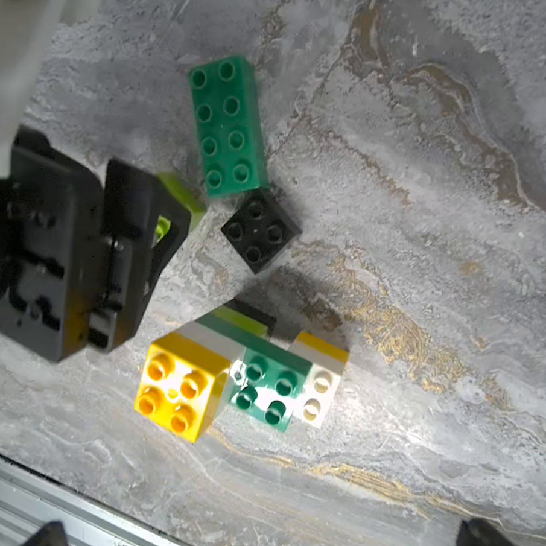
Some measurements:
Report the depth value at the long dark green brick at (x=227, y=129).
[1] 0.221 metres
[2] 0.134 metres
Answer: [1] 0.221 metres
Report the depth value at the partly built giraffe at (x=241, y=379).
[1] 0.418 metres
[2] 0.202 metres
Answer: [2] 0.202 metres
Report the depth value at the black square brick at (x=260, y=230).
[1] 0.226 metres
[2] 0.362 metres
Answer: [1] 0.226 metres
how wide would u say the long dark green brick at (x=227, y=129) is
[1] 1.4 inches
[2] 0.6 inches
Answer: [1] 1.4 inches
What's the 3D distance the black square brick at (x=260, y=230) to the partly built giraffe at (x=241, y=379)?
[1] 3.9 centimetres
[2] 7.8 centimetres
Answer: [2] 7.8 centimetres
